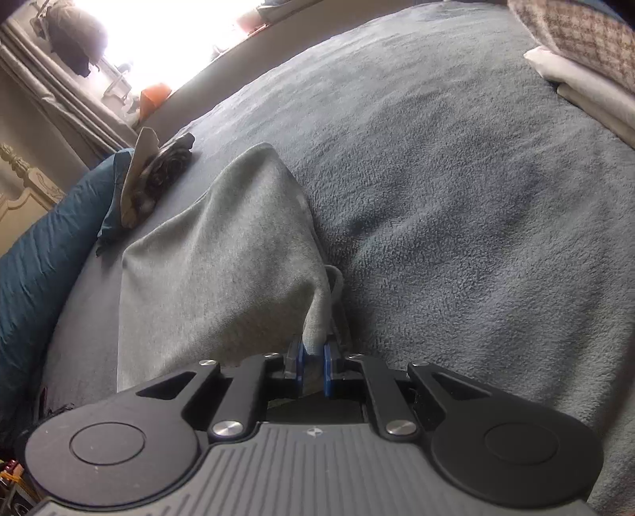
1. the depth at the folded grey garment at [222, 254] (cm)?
Along the camera's viewing axis, the folded grey garment at [222, 254] is 20.9 centimetres out.
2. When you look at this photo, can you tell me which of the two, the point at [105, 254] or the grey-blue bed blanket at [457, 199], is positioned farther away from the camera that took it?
Looking at the point at [105, 254] and the grey-blue bed blanket at [457, 199], the one further back is the point at [105, 254].
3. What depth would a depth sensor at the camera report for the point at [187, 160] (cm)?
The point at [187, 160] appears at a camera distance of 58.5 centimetres.
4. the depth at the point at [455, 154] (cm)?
The point at [455, 154] is at a depth of 21.3 centimetres.
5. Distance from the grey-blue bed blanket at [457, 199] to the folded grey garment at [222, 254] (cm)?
Measured in 3D, the distance from the folded grey garment at [222, 254] to the grey-blue bed blanket at [457, 199] is 17.4 centimetres.
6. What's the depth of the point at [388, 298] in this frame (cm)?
In this image, the depth of the point at [388, 298] is roughly 18.3 centimetres.
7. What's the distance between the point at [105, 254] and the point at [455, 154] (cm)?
The vector from the point at [105, 254] to the point at [455, 154] has a length of 75.3 centimetres.
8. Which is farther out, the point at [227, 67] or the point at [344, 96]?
Depth comparison of the point at [227, 67] and the point at [344, 96]: the farther is the point at [227, 67].
